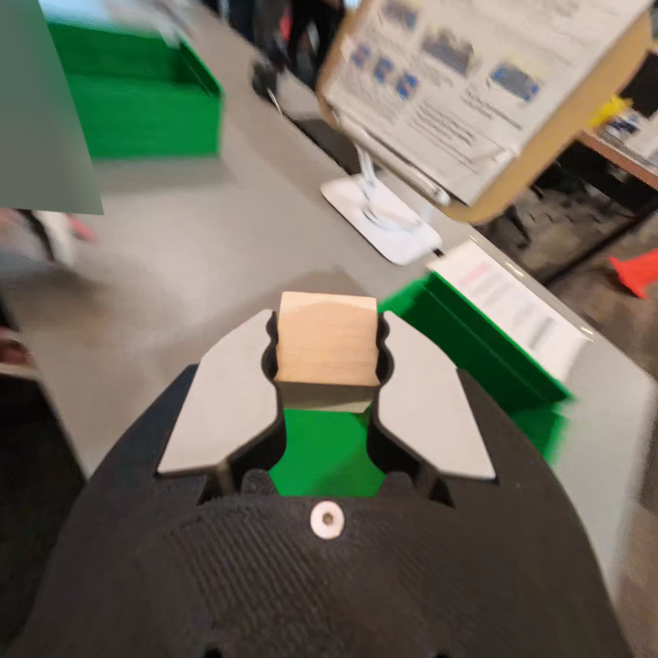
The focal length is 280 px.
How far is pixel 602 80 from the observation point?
28.3 cm

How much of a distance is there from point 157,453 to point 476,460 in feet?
0.25

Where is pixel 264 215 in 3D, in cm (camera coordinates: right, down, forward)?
(-10.8, -19.1, 46.4)

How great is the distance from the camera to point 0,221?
267 millimetres

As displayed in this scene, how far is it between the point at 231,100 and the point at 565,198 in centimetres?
361.4

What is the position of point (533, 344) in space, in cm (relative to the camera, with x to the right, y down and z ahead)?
(35.7, 2.7, 48.1)

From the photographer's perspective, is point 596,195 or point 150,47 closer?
point 150,47

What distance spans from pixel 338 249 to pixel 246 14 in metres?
2.87

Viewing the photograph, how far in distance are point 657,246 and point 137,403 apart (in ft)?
15.22

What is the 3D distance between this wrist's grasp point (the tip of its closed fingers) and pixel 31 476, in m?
0.36

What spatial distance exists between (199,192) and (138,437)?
48.1 centimetres

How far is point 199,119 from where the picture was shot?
1.467ft

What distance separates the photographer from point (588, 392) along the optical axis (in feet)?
1.51

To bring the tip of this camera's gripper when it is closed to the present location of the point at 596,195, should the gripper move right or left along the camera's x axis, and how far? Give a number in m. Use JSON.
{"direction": "right", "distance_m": 3.096}

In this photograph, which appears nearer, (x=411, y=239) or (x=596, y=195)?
(x=411, y=239)

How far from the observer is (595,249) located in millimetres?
1555

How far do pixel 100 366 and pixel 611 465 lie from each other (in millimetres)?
664

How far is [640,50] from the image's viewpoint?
268mm

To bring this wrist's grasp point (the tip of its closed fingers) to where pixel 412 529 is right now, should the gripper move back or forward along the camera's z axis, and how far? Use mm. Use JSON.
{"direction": "back", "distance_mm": 96}

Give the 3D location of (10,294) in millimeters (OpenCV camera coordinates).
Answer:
(-336, -36, 291)

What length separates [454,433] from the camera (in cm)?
7.1

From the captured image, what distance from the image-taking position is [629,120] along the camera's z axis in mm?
1217

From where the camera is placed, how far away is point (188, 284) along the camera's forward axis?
14.02 inches

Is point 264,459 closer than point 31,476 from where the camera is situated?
Yes

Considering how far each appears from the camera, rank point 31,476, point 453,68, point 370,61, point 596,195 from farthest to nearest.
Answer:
1. point 596,195
2. point 370,61
3. point 453,68
4. point 31,476

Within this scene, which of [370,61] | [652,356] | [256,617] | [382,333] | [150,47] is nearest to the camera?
[256,617]

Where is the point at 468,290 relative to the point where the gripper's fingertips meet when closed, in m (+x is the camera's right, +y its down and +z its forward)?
(0.257, -0.065, 0.362)
